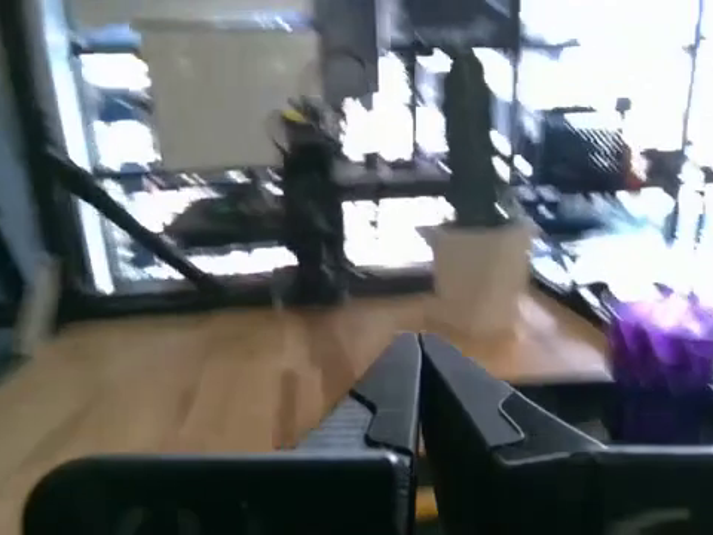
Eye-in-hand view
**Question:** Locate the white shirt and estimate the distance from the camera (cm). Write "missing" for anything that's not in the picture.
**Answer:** missing

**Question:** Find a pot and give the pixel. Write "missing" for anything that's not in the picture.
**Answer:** (477, 275)

